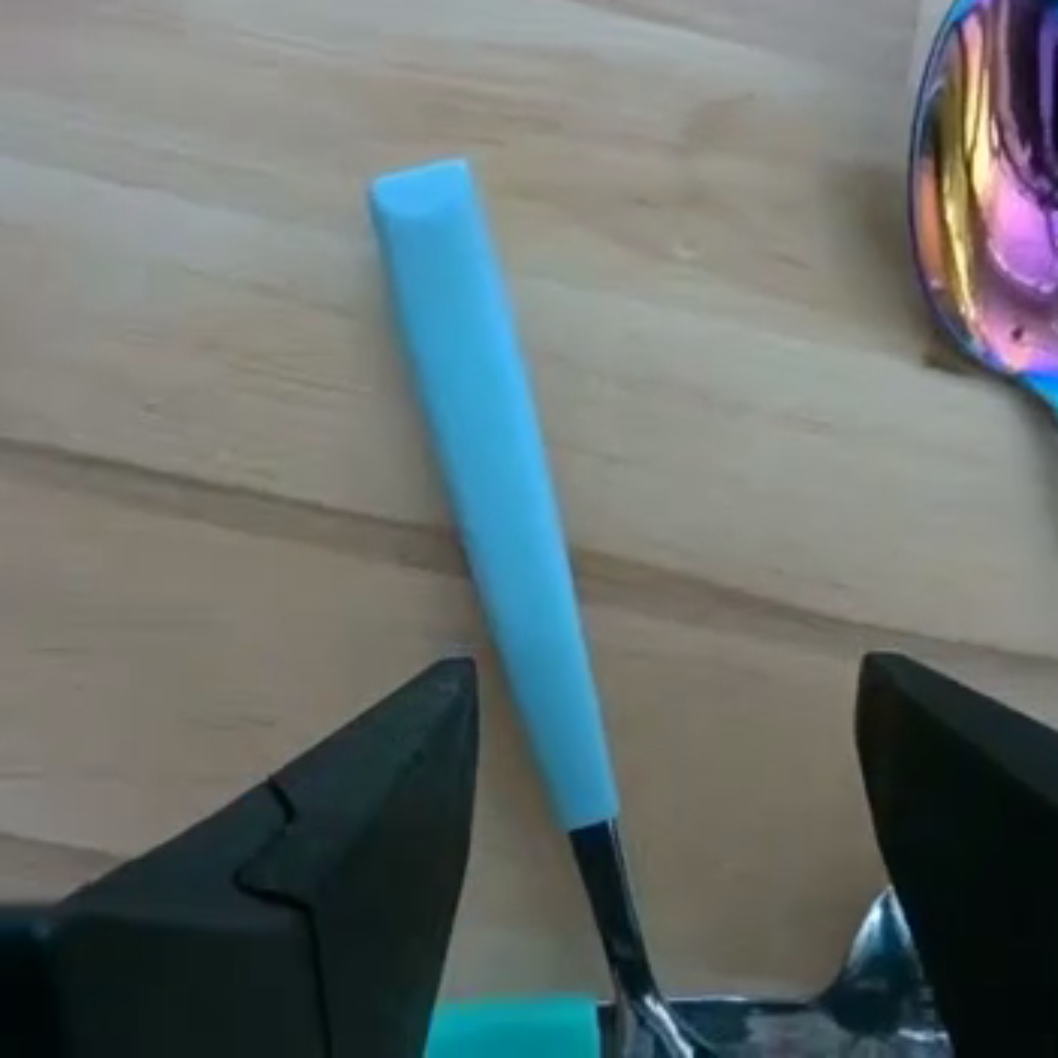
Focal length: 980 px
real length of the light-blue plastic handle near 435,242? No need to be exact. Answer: approximately 87 millimeters
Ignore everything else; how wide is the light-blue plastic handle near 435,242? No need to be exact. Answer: approximately 13 millimeters
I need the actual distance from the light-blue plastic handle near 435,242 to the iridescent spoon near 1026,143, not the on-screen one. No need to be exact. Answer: approximately 80 millimeters
